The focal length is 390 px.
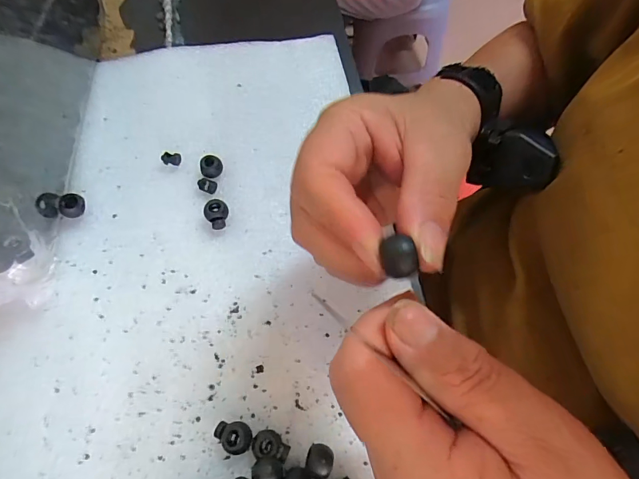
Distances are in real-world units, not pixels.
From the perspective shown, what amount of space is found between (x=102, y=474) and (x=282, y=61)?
1.006 feet

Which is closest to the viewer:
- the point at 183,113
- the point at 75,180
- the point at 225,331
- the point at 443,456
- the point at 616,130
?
the point at 443,456

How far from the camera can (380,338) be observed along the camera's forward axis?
13.1 centimetres

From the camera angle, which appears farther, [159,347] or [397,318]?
[159,347]

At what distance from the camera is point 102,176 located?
0.274 m

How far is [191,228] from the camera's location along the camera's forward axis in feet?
0.858

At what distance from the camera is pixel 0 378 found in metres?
0.220

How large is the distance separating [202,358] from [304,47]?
0.260 m

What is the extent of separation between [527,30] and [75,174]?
1.109 feet

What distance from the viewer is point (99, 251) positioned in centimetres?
25.2

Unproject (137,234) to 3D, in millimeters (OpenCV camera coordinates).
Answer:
(-121, -3, 259)

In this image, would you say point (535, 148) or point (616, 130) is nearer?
point (616, 130)

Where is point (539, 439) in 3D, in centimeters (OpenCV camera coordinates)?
(6.1, 5.5, 10.8)

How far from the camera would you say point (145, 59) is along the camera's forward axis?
314 mm

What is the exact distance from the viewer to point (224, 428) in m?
0.208

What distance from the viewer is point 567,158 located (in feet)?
0.669

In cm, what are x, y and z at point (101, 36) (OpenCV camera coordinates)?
(-19.0, -17.6, 34.1)

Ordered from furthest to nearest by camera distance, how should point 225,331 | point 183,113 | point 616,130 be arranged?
1. point 183,113
2. point 225,331
3. point 616,130

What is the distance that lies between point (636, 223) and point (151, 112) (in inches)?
12.12

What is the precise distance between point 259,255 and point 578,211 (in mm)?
180

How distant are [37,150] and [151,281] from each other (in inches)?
4.02

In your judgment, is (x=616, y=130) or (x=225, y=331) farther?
(x=225, y=331)

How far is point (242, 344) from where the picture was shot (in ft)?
0.764
